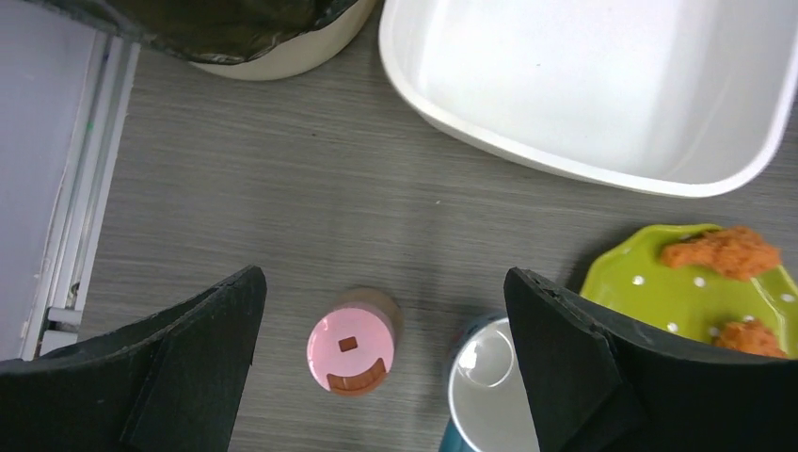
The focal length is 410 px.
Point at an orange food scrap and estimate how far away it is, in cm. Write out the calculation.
Pixel: (732, 250)
Endpoints: (718, 272), (726, 229)
Size in pixels = √((726 - 718)² + (272 - 229)²) = 44 px
Physical size ≈ 3.3 cm
Distance = focal length · physical size / size in pixels = 410 · 3.3 / 44 = 30.8 cm
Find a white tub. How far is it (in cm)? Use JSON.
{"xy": [622, 93], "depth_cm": 34.5}
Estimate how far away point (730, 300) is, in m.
0.319
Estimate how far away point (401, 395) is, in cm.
31.5
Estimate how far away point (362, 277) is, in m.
0.326
